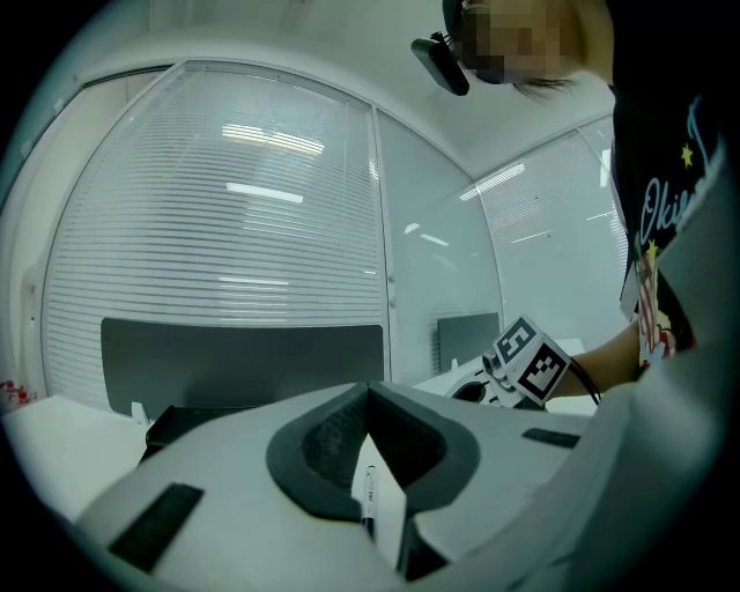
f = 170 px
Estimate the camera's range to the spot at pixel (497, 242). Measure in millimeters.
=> About 1332 millimeters.
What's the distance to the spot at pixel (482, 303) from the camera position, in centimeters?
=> About 106.3 centimeters.
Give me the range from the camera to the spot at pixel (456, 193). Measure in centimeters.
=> About 114.4 centimeters.
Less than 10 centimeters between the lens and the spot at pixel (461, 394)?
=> No.
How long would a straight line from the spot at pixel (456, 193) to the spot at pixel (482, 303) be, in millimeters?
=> About 840 millimeters.
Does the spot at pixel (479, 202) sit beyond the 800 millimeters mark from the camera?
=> Yes.
